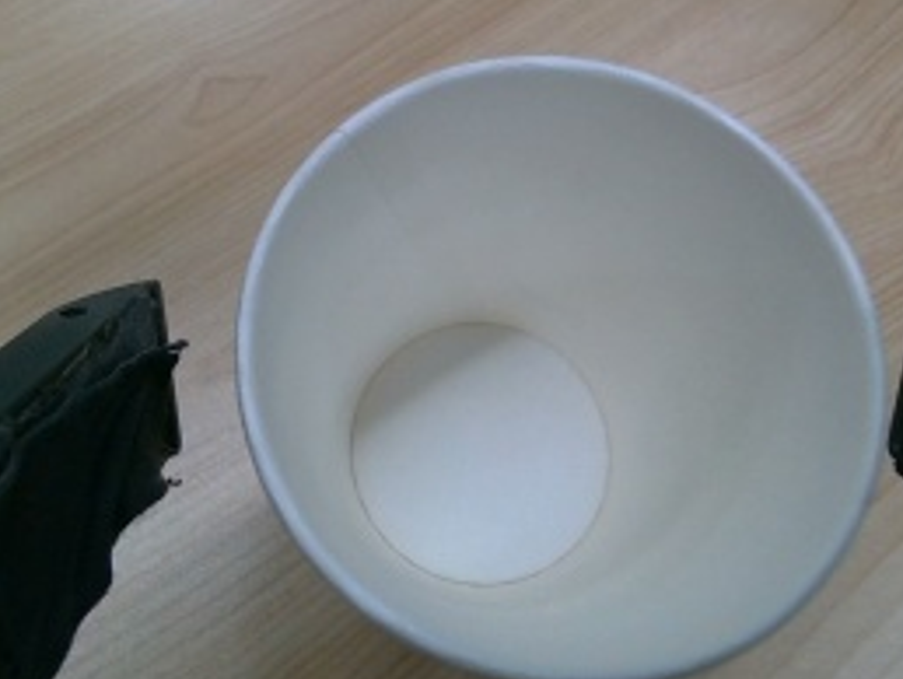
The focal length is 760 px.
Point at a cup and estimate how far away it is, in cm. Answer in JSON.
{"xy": [554, 316], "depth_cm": 15.3}
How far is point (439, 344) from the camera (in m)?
0.167
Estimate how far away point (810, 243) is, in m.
0.094
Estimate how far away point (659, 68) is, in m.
0.200
